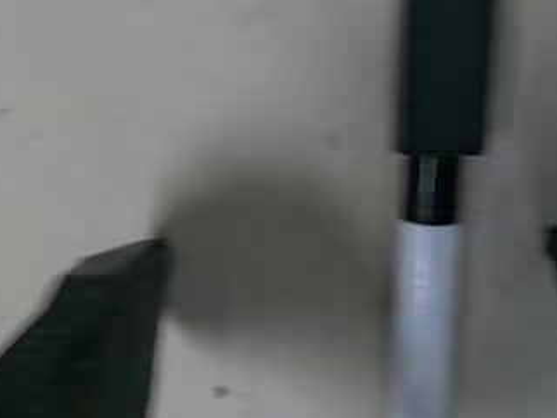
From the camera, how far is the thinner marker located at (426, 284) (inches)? Approx. 4.1 in
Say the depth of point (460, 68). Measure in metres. Approx. 0.094 m
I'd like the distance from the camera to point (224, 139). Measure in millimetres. Approx. 106 mm
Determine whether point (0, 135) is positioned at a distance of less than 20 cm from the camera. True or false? True
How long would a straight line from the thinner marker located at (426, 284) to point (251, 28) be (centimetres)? Approx. 4.7 cm
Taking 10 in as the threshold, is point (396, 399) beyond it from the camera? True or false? False
